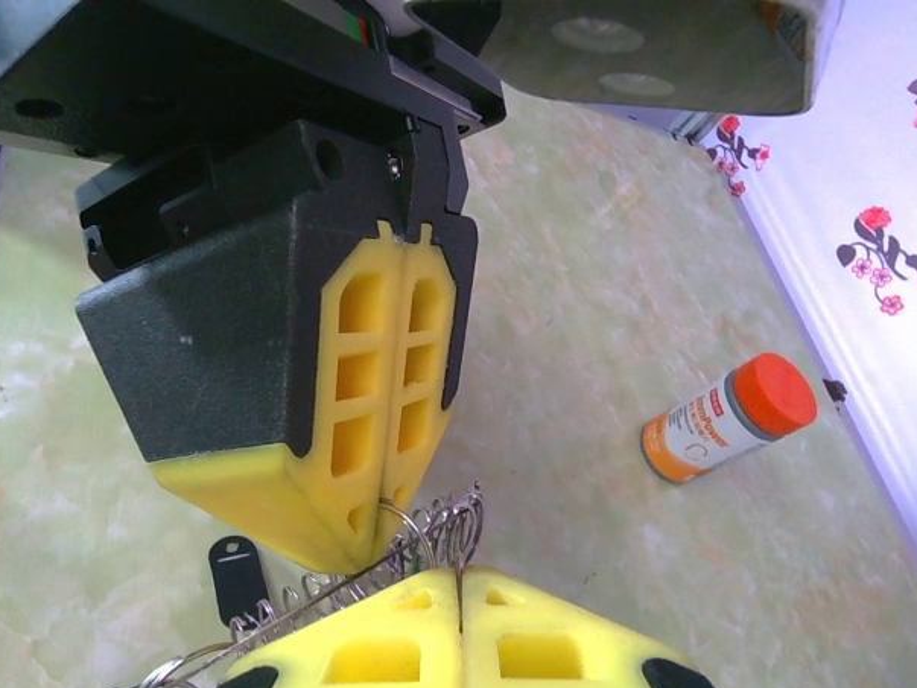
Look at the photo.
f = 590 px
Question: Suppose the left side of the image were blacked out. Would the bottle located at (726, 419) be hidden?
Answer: no

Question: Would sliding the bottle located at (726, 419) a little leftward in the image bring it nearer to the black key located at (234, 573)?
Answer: yes

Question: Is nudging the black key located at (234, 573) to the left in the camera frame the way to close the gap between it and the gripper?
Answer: no

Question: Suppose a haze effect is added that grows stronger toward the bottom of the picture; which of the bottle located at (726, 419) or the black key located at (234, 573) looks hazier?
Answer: the black key

